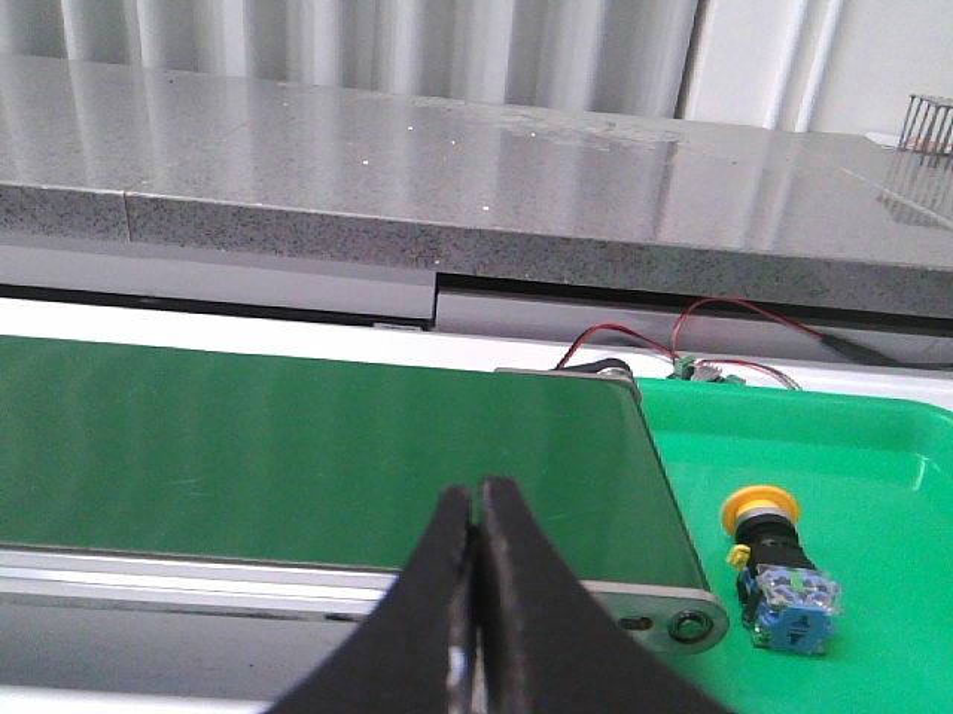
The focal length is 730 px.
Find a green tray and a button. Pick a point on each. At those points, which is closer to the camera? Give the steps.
Green tray: at (877, 448), depth ≈ 46.8 cm
Button: at (779, 571), depth ≈ 32.6 cm
Comparison: 32.6 < 46.8
Closer: button
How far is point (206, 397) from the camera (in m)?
0.344
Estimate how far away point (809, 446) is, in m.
0.468
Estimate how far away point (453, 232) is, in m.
0.527
